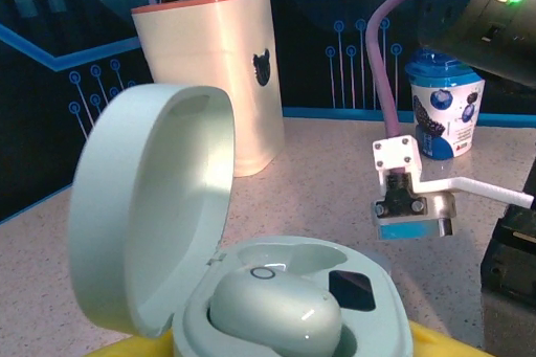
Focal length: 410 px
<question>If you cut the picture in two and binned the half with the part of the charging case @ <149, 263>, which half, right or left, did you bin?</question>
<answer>left</answer>
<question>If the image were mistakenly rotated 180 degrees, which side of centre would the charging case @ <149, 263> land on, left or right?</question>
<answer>right</answer>
